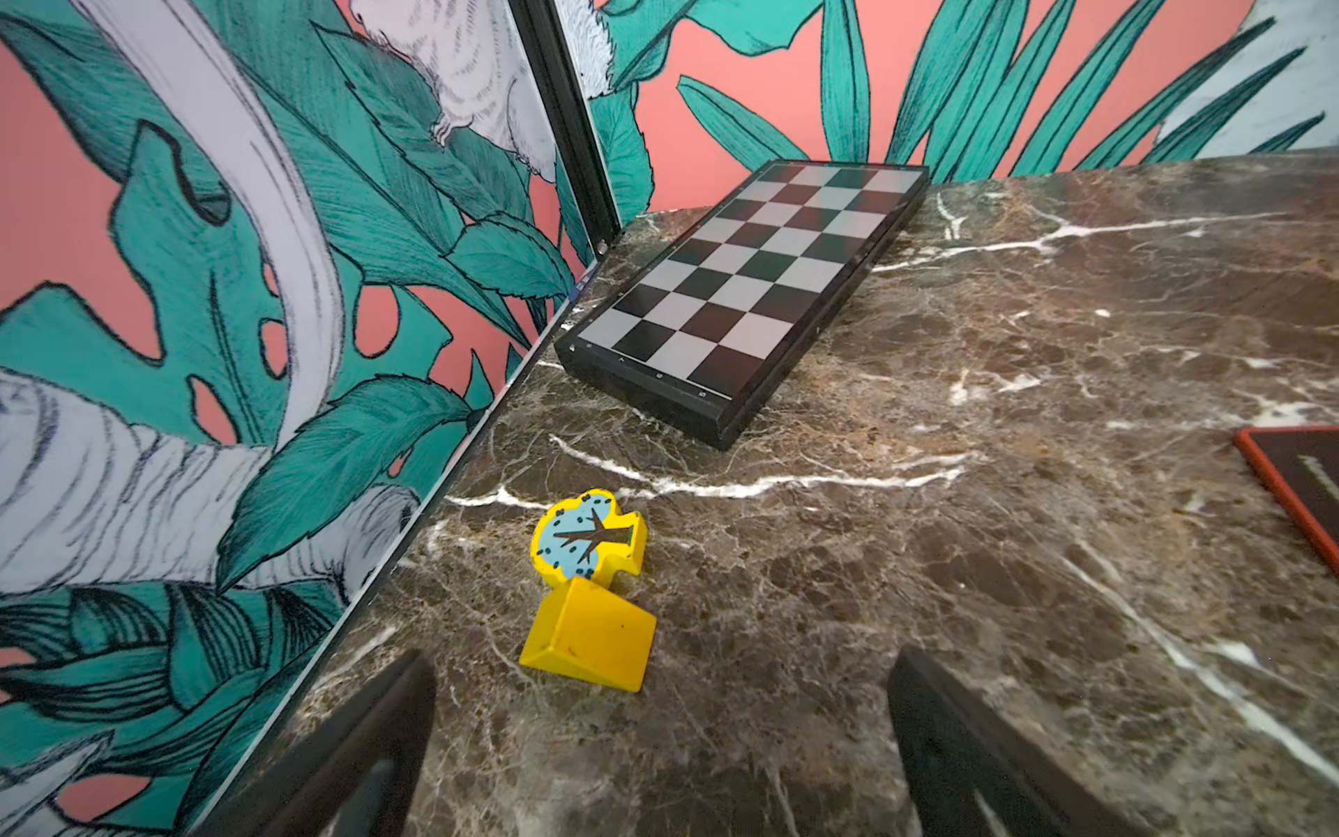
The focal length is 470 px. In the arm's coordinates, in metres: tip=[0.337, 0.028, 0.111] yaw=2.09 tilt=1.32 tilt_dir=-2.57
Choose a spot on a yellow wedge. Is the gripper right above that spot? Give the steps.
Yellow wedge: at (591, 640)
Spot straight below the gripper: (724, 794)
Error right in the image ≈ -0.045 m
Error up in the image ≈ 0.044 m
Image right, in the arm's axes = (cos(yaw), sin(yaw)) = (cos(2.09), sin(2.09)) = (-0.496, 0.868)
Image up, in the arm's axes = (-sin(yaw), cos(yaw)) = (-0.868, -0.496)
Move = error right × image right + error up × image up = -0.045 × (-0.496, 0.868) + 0.044 × (-0.868, -0.496) = (-0.016, -0.061) m
Target = tip + move = (0.337, 0.028) + (-0.016, -0.061) = (0.321, -0.033) m
Length of the move = √((-0.016)² + (-0.061)²) = 0.063 m
Lined up (within 0.02 m)? 0.063 ≥ 0.02, so no
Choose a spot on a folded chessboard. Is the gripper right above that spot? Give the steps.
Folded chessboard: at (747, 289)
Spot straight below the gripper: (724, 794)
Error right in the image ≈ 0.045 m
Error up in the image ≈ 0.240 m
Image right, in the arm's axes = (cos(yaw), sin(yaw)) = (cos(2.09), sin(2.09)) = (-0.496, 0.868)
Image up, in the arm's axes = (-sin(yaw), cos(yaw)) = (-0.868, -0.496)
Move = error right × image right + error up × image up = 0.045 × (-0.496, 0.868) + 0.240 × (-0.868, -0.496) = (-0.231, -0.080) m
Target = tip + move = (0.337, 0.028) + (-0.231, -0.080) = (0.106, -0.052) m
Length of the move = √((-0.231)² + (-0.080)²) = 0.244 m
Lined up (within 0.02 m)? 0.244 ≥ 0.02, so no
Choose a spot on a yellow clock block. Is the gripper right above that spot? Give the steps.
Yellow clock block: at (591, 535)
Spot straight below the gripper: (724, 794)
Error right in the image ≈ -0.051 m
Error up in the image ≈ 0.092 m
Image right, in the arm's axes = (cos(yaw), sin(yaw)) = (cos(2.09), sin(2.09)) = (-0.496, 0.868)
Image up, in the arm's axes = (-sin(yaw), cos(yaw)) = (-0.868, -0.496)
Move = error right × image right + error up × image up = -0.051 × (-0.496, 0.868) + 0.092 × (-0.868, -0.496) = (-0.055, -0.090) m
Target = tip + move = (0.337, 0.028) + (-0.055, -0.090) = (0.282, -0.062) m
Length of the move = √((-0.055)² + (-0.090)²) = 0.105 m
Lined up (within 0.02 m)? 0.105 ≥ 0.02, so no
